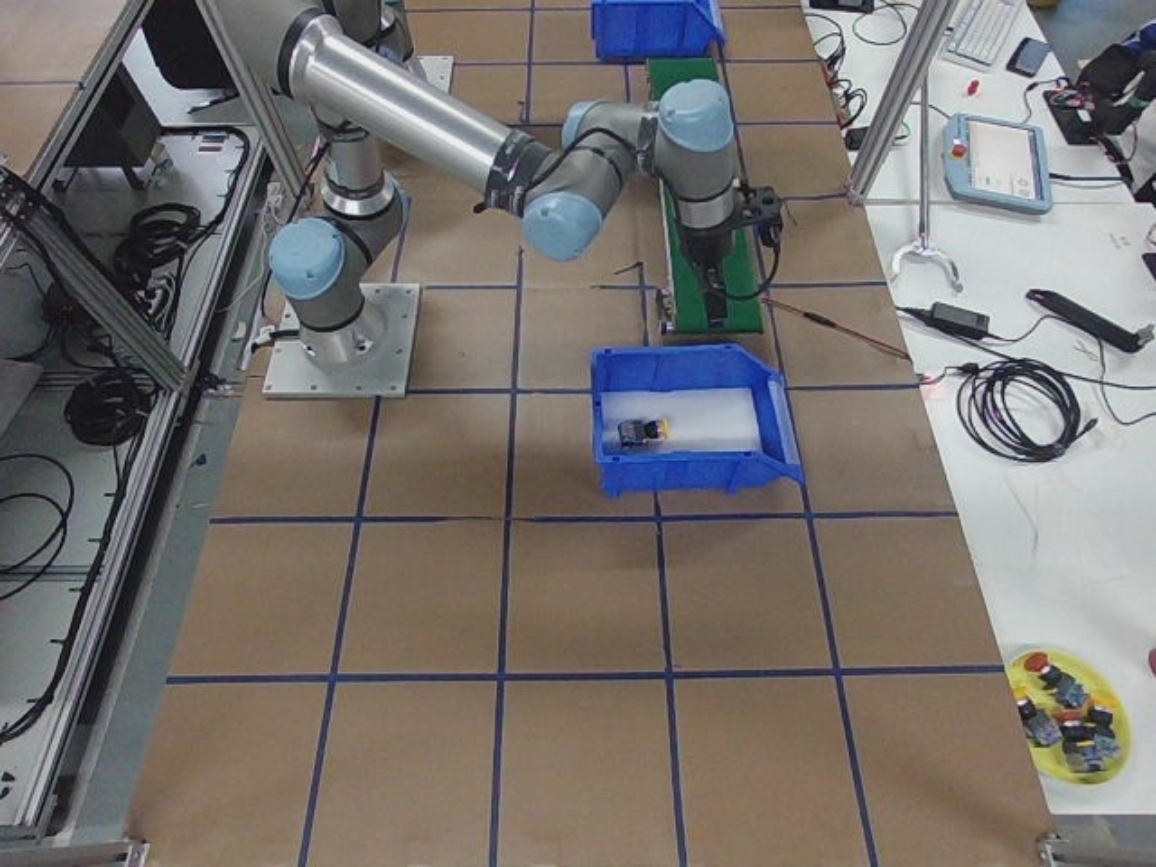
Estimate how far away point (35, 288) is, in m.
2.133
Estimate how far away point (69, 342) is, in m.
2.040
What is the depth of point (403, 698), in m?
0.932
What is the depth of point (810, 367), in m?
1.194
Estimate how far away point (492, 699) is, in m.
0.929
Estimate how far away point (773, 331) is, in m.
1.236
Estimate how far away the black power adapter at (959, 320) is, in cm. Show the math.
Endpoints: (930, 313), (988, 326)
True size ≈ 11.1 cm
Size in pixels = √((988 - 930)² + (326 - 313)²) = 59 px
Focal length ≈ 670 px
Distance from the camera = focal length × true size / size in pixels = 670 × 11.1 / 59 = 126.1 cm
